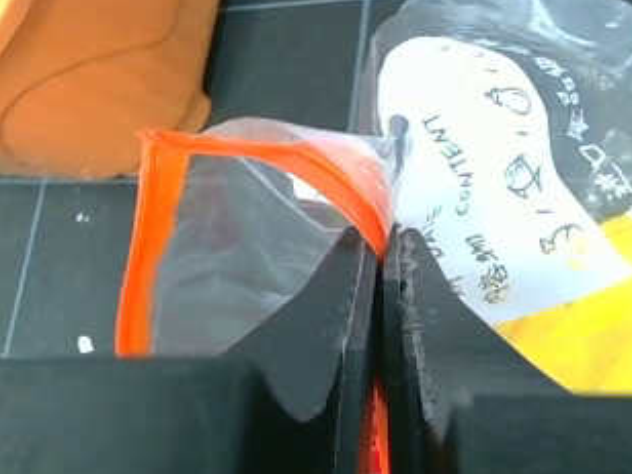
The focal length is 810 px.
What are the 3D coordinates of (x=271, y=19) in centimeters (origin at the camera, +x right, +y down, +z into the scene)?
(-2.6, -12.7, 46.5)

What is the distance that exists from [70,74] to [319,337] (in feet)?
1.045

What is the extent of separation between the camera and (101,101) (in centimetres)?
40.1

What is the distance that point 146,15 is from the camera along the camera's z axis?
0.396 meters

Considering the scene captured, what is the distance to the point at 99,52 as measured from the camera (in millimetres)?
381

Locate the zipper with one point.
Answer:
(154,249)

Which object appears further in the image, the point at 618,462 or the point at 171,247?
the point at 171,247

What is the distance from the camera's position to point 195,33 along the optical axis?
43.9 centimetres

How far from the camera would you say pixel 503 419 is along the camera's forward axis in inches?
1.42

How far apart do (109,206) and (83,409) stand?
46.5 cm

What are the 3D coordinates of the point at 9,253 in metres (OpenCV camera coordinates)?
(-0.188, 0.009, 0.517)

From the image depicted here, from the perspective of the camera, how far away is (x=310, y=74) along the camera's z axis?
44.4 cm

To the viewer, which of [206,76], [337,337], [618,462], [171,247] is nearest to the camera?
[618,462]

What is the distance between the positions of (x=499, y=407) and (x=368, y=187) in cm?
10.1

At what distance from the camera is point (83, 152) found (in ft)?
1.392

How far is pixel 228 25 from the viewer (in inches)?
18.83
